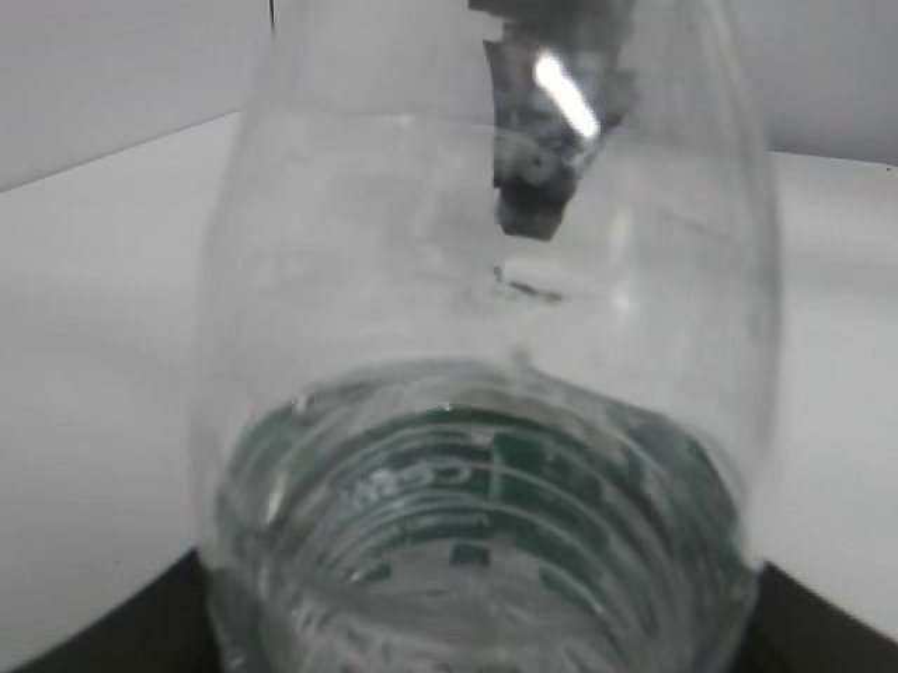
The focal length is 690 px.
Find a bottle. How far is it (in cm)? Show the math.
Location: (487, 335)
Edge pixels: (198, 336), (778, 336)
Apparent span = 778 − 198 = 580 px
Actual span ≈ 25.2 cm
Distance = focal length × actual span / apparent span = 690 × 25.2 / 580 = 30.0 cm
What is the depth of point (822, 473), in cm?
22.9
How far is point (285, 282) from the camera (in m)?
0.334
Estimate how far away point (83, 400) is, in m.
0.247
